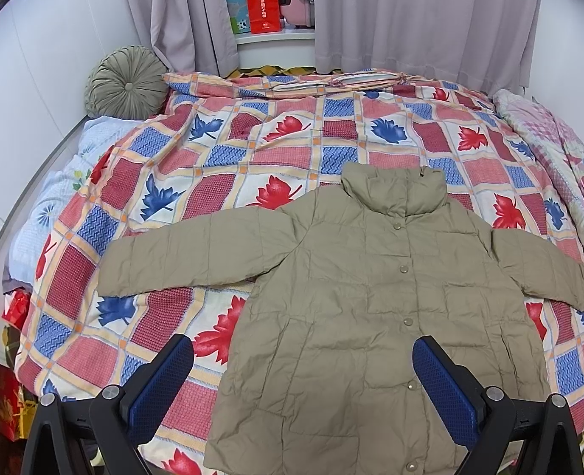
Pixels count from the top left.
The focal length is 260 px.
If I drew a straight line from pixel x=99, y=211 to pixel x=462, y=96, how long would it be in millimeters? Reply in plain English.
Straight-line distance, pixel x=99, y=211 to pixel x=462, y=96: 1343 mm.

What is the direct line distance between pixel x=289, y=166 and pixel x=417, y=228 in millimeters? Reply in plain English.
Pixel x=417, y=228 lies at a distance from pixel x=289, y=166 of about 332 mm.

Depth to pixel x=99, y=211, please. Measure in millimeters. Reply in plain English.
Pixel x=99, y=211 appears at a camera distance of 526 mm.

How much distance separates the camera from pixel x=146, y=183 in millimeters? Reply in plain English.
The image puts pixel x=146, y=183 at a depth of 605 mm.

